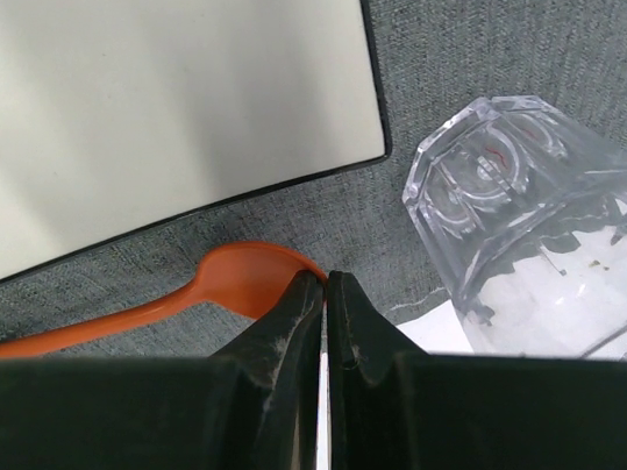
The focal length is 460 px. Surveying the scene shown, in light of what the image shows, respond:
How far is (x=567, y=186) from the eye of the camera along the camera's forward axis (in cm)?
12.7

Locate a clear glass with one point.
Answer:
(534, 212)

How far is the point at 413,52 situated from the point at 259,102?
51 millimetres

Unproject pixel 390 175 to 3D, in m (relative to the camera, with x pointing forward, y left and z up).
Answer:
(0.168, -0.029, 0.022)

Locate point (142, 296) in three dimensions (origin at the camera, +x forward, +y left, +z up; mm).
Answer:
(173, 63, -23)

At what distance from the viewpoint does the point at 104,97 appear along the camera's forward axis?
4.22 inches

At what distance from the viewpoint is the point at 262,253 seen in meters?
0.150

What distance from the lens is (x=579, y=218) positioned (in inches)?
4.79

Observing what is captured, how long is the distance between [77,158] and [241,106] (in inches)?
1.70

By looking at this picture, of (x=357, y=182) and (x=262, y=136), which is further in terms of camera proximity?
(x=357, y=182)

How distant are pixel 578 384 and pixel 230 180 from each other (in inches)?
4.32

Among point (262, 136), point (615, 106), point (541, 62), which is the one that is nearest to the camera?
point (262, 136)

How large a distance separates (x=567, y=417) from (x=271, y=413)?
1.15 inches

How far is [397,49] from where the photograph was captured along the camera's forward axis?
131mm

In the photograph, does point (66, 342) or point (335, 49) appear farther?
point (66, 342)

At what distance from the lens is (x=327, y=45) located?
11.2 centimetres

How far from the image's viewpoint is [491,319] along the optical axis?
135 millimetres

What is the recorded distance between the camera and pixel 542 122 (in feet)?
0.481
